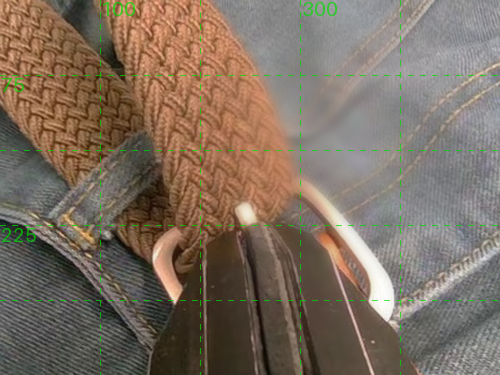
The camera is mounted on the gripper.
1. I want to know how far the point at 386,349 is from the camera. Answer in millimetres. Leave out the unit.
62
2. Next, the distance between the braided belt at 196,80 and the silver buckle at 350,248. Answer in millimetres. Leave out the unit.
46
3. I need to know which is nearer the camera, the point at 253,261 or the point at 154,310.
point at 253,261
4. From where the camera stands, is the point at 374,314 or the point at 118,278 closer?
point at 374,314
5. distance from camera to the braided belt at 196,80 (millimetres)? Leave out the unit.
102
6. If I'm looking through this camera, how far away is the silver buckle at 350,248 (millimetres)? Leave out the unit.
98
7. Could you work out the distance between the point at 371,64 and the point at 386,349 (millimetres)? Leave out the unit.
134
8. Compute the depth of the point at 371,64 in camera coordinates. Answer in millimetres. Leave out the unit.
177
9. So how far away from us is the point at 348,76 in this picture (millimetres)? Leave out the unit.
174
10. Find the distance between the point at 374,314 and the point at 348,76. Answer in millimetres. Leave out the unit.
121
